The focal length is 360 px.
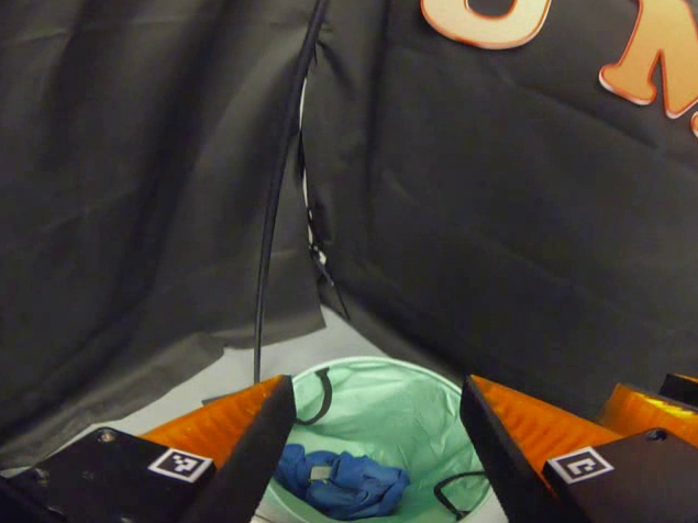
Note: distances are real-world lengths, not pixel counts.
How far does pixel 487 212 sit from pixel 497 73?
0.312 m

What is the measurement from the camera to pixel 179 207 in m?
0.639

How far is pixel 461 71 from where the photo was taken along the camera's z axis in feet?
1.783

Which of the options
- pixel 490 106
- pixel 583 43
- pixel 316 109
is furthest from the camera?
pixel 316 109

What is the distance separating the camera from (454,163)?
644mm

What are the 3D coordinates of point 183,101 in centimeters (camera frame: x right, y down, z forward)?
(-30.3, -30.4, 51.0)

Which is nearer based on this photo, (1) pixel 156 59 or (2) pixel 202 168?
(1) pixel 156 59

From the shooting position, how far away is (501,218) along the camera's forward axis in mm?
641

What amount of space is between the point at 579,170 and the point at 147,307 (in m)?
0.909

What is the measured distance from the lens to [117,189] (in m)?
0.491

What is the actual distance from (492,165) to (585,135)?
0.191 meters

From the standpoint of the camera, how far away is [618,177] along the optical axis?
46.8cm

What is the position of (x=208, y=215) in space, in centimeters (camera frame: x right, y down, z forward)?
(-30.8, -10.4, 71.6)

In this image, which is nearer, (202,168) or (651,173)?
(651,173)

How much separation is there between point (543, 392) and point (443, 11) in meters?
1.088

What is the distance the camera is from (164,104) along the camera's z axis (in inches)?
18.98

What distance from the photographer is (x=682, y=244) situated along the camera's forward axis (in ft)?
1.451

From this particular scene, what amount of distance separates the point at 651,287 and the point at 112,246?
103.8 cm

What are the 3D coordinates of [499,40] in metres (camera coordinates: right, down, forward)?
(0.260, -0.438, 0.461)

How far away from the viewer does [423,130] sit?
0.649 m

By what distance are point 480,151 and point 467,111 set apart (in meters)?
0.091

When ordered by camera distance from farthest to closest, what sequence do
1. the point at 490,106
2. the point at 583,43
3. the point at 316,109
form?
the point at 316,109 > the point at 490,106 > the point at 583,43

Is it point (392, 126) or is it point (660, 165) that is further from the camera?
point (392, 126)
